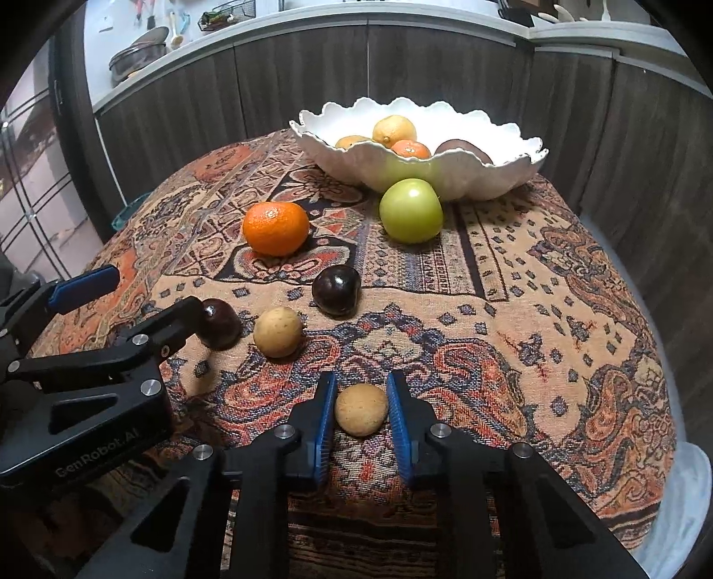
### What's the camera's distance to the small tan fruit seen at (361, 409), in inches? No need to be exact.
4 in

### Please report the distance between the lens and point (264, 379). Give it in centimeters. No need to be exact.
13 cm

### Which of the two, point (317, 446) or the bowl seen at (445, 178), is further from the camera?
The bowl seen at (445, 178)

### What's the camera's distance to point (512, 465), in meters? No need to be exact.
0.06 m

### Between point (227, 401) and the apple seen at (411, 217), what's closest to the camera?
Point (227, 401)

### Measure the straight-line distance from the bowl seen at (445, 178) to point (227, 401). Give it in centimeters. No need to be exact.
20 cm

